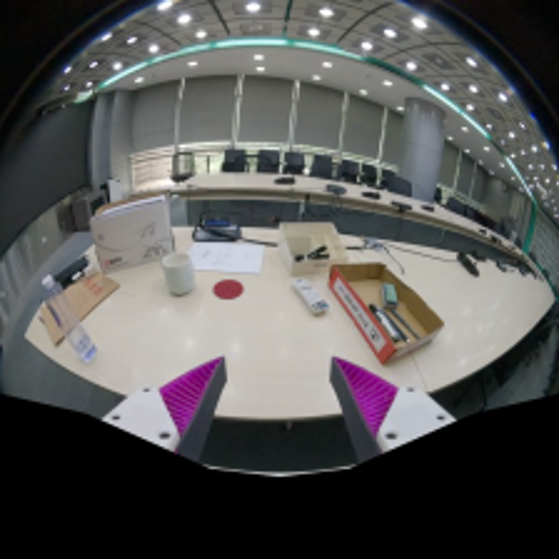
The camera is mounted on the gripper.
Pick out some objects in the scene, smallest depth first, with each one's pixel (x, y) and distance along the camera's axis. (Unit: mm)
1. white cup: [178, 270], 540 mm
2. white remote control: [315, 303], 581 mm
3. red round coaster: [228, 288], 641 mm
4. red cardboard box: [353, 285], 705 mm
5. white paper sheet: [205, 255], 779 mm
6. black office chair: [452, 205], 3036 mm
7. black office chair: [398, 185], 3039 mm
8. black office chair: [233, 160], 4204 mm
9. black office chair: [183, 163], 4208 mm
10. black office chair: [268, 160], 4383 mm
11. black office chair: [323, 163], 4649 mm
12. black office chair: [293, 163], 4740 mm
13. black office chair: [350, 168], 4970 mm
14. black office chair: [388, 175], 5215 mm
15. black office chair: [368, 175], 5217 mm

